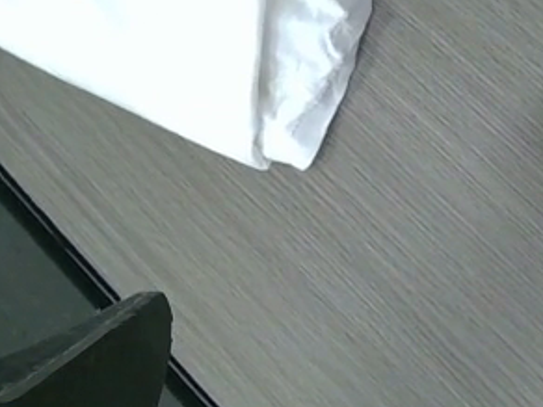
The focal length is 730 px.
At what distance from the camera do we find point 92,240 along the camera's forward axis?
1.402 feet

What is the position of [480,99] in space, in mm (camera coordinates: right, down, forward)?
(83, -41, 281)

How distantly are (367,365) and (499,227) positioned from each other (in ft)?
0.319

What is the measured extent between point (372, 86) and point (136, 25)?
4.22 inches

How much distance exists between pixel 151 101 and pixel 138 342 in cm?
21.9

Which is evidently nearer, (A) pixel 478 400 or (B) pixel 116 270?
(A) pixel 478 400

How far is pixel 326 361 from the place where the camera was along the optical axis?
1.160 feet

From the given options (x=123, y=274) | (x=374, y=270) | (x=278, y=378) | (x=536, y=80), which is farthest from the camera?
(x=123, y=274)

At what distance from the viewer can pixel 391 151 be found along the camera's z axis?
309 millimetres

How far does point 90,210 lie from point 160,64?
124 millimetres

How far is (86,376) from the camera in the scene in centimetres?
11.3

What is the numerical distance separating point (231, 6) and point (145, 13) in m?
0.049

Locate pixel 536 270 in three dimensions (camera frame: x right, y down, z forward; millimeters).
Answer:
(107, 27, 283)

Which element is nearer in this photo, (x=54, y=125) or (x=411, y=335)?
(x=411, y=335)

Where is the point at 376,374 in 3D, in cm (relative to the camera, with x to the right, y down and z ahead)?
(5.0, 8.1, 33.9)

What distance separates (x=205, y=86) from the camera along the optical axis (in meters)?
0.319

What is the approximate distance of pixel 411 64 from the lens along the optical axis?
295 millimetres

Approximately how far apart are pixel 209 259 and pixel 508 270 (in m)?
0.157

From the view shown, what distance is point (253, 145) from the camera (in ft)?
1.051

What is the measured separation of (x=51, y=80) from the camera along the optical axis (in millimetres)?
416

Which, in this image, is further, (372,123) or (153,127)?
(153,127)

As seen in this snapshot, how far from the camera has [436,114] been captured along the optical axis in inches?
11.56

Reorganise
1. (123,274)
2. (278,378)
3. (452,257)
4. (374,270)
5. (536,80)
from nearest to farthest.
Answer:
1. (536,80)
2. (452,257)
3. (374,270)
4. (278,378)
5. (123,274)
